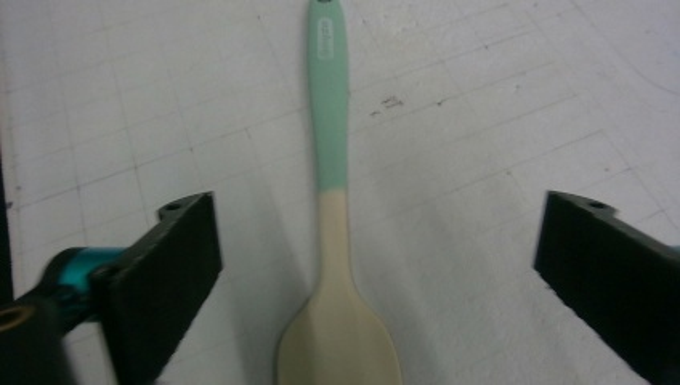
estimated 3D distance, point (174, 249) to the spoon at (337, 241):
6.7 centimetres
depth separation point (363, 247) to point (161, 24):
3.6 centimetres
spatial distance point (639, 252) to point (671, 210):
10.8 centimetres
